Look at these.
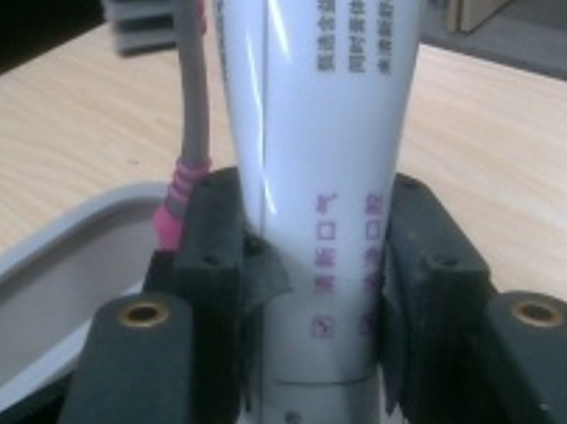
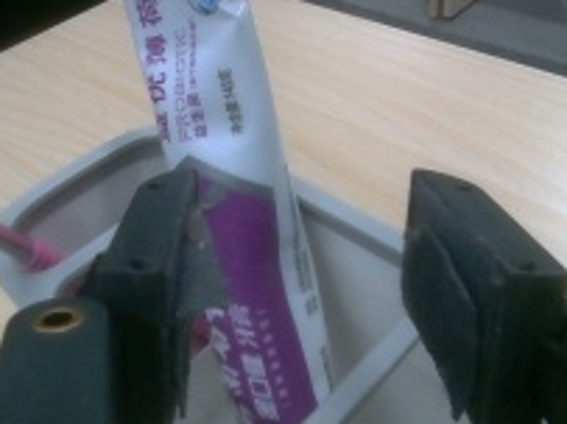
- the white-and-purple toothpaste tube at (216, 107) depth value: 0.148 m
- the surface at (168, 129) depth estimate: 0.154 m
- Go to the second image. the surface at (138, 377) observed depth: 0.075 m
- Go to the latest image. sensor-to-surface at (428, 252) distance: 0.092 m
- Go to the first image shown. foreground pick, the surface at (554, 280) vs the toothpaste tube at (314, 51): The toothpaste tube at (314, 51)
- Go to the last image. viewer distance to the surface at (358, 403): 0.128 m
